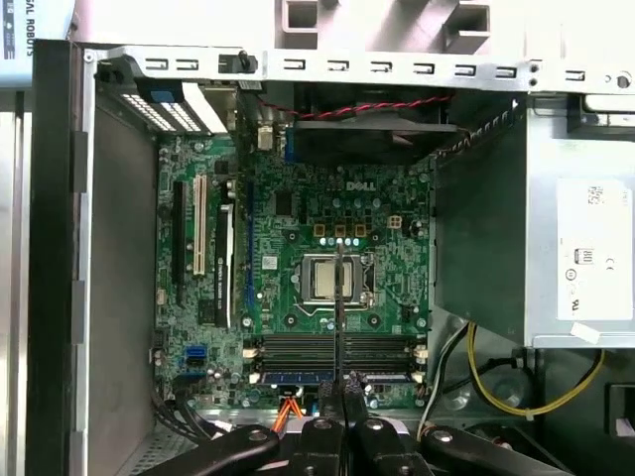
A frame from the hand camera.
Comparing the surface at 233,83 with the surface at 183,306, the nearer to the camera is the surface at 233,83.
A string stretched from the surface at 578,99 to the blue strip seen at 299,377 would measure 279 millimeters.
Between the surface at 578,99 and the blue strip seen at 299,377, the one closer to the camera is the surface at 578,99.
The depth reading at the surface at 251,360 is 349 millimeters.
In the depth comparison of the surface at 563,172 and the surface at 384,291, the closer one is the surface at 563,172.
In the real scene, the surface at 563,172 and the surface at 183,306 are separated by 296 millimeters, point to point.
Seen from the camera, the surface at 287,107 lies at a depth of 236 millimeters.
